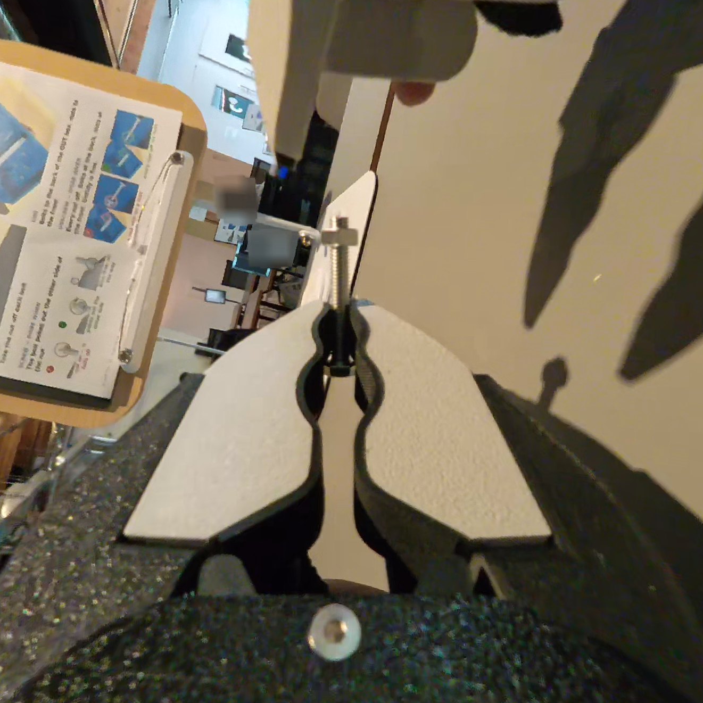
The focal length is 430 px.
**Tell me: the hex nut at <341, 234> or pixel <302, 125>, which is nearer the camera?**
pixel <302, 125>

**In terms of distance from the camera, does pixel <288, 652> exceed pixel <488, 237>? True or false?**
False

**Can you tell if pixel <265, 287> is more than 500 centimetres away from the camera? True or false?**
False

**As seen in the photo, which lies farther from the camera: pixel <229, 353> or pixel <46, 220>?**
pixel <46, 220>

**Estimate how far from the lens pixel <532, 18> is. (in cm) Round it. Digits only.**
13

